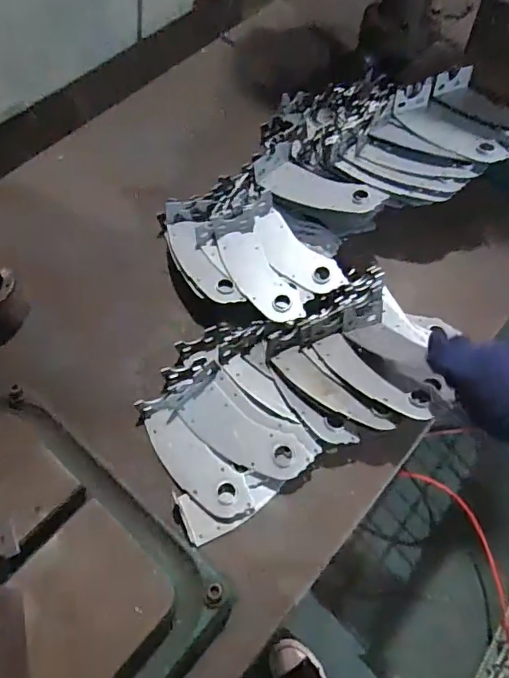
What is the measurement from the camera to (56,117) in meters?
1.313

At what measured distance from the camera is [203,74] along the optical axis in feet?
3.028

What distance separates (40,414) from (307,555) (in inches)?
13.87

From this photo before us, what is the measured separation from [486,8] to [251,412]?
0.742 meters

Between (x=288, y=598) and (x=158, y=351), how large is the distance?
0.349 meters

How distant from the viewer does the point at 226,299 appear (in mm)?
693

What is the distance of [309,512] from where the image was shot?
0.612 meters

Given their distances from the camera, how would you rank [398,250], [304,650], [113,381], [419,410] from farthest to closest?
[304,650] → [398,250] → [113,381] → [419,410]

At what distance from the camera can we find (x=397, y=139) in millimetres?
741

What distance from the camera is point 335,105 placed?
0.828 meters

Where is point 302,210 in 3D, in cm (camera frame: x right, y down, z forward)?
(7.0, -18.7, 75.2)

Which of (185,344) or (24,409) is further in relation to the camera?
(185,344)

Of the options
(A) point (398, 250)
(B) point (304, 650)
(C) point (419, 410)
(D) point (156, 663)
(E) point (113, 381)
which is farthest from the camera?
(B) point (304, 650)

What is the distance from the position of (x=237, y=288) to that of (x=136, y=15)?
102.6cm

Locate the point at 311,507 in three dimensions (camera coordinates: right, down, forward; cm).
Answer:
(6.7, 20.0, 61.3)

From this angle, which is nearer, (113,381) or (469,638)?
(113,381)

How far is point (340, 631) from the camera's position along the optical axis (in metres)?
1.175

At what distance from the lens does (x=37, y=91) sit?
4.095 ft

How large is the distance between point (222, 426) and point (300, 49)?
0.709 meters

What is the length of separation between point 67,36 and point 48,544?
1.199 m

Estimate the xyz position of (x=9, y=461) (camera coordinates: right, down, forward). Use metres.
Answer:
(-0.263, 0.132, 0.555)

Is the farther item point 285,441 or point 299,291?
point 299,291

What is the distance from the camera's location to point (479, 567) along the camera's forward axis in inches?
46.81
